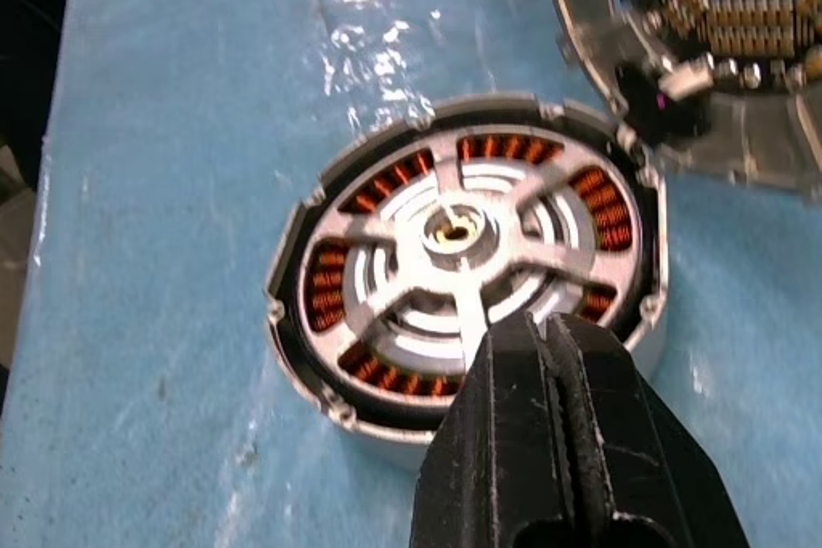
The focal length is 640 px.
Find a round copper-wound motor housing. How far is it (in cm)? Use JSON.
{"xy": [484, 209], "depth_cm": 14.5}
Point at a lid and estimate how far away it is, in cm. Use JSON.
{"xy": [787, 39], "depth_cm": 12.4}
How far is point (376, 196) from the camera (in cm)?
16.0
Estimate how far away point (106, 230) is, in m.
0.219
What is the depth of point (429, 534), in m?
0.060
